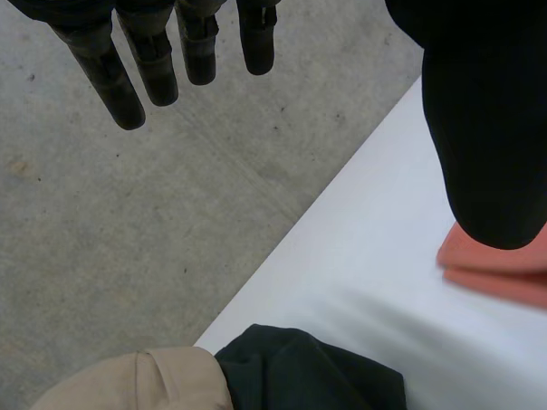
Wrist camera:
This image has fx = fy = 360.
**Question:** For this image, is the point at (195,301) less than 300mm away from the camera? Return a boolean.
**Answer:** false

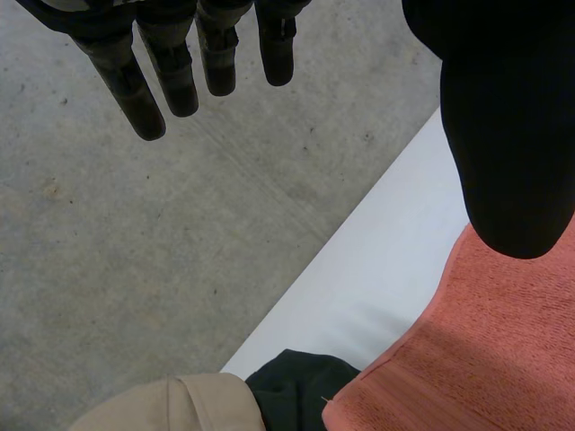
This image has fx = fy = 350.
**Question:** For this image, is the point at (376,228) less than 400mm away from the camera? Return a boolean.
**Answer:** false

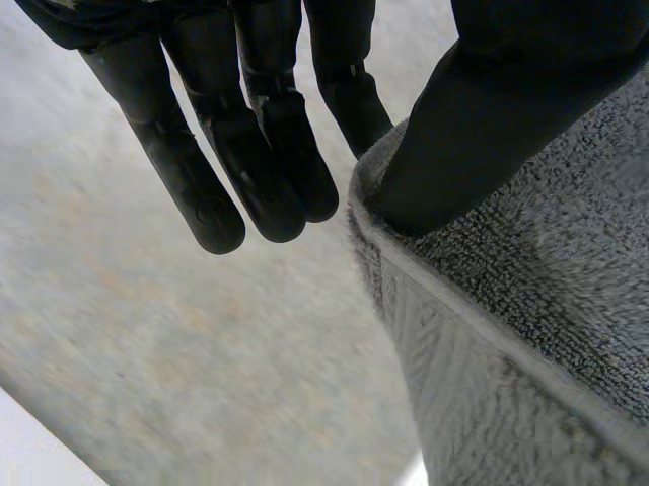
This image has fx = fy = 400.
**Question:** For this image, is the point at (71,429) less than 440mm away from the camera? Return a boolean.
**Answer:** false

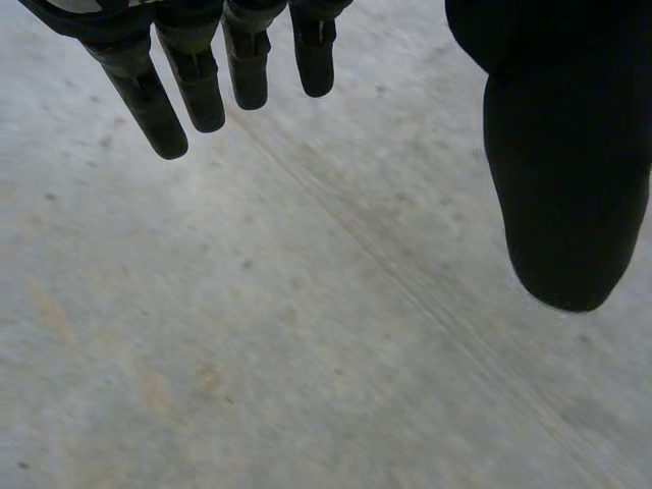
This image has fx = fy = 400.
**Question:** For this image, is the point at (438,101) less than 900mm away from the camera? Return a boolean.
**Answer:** true

